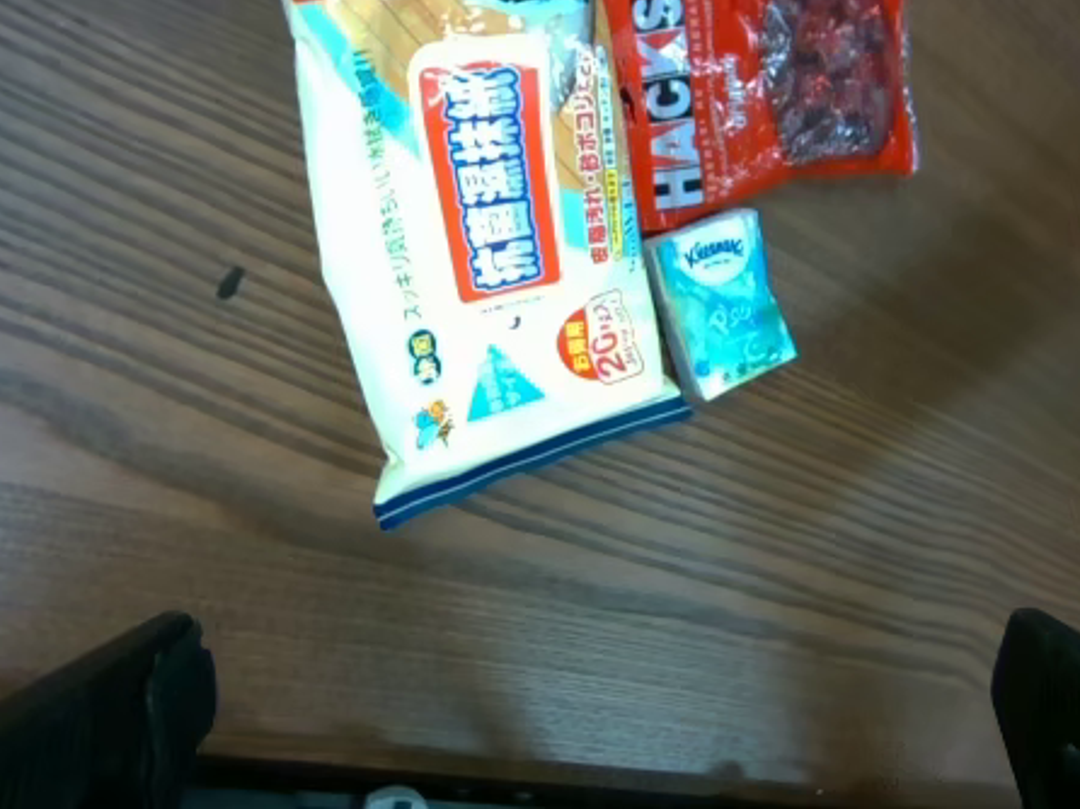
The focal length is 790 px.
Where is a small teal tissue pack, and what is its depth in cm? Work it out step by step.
Position in the image: (727, 301)
Edges: (698, 223), (743, 384)
Size in the image = √((743 - 698)² + (384 - 223)²) = 167 px
Actual size ≈ 7.2 cm
Distance = focal length × actual size / size in the image = 790 × 7.2 / 167 = 34.1 cm
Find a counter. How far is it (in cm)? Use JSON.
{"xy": [991, 422], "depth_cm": 46.6}
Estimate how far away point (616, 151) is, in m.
0.30
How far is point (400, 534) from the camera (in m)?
0.32
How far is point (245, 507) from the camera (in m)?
0.29
